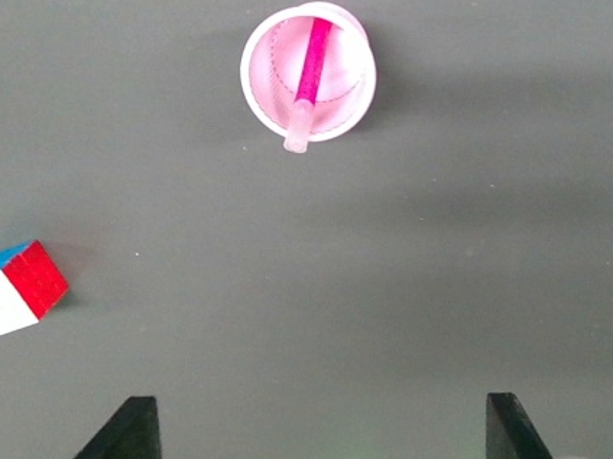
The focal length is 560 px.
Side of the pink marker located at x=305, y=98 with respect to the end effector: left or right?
left
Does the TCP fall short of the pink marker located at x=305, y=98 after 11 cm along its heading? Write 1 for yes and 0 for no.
1
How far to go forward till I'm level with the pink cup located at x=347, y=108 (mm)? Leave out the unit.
267
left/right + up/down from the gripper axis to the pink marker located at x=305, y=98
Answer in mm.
left 28, up 126
